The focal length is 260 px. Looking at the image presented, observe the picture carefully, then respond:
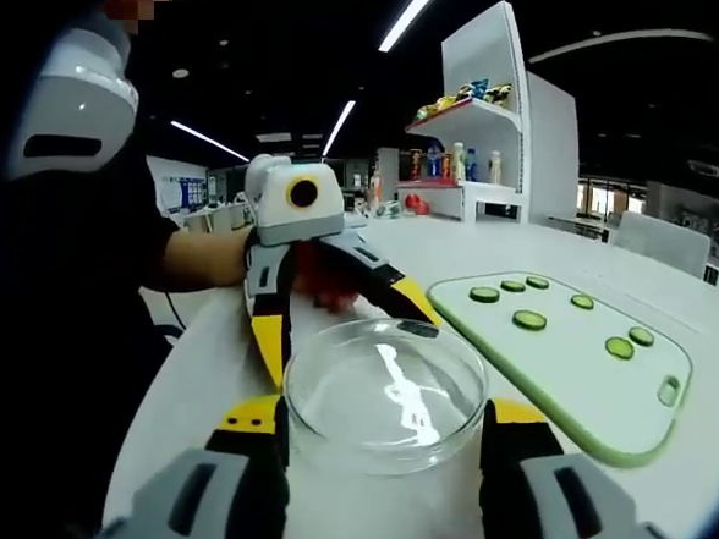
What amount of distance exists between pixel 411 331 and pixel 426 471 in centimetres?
8.9

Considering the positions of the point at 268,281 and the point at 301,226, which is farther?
the point at 301,226

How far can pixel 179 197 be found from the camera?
5.776m

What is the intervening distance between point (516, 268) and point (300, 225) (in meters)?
0.353

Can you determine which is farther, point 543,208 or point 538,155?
point 543,208

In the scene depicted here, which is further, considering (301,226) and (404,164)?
(404,164)

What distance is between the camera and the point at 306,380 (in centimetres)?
12.7

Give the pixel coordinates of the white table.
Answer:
[490,247]

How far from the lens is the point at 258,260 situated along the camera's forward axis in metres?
0.200

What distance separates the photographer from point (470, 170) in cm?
123.3

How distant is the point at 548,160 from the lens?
240.5 centimetres

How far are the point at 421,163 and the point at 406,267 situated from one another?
1.246 metres

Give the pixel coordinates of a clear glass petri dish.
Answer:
(384, 392)

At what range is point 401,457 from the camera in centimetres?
8.3

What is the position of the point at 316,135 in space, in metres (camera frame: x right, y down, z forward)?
(-1.225, -3.606, 6.194)

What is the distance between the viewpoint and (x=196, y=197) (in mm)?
6183

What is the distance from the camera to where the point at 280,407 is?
0.095m

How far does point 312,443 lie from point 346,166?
702.2 cm

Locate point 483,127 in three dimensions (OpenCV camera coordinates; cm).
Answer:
(62.9, -75.4, 108.6)
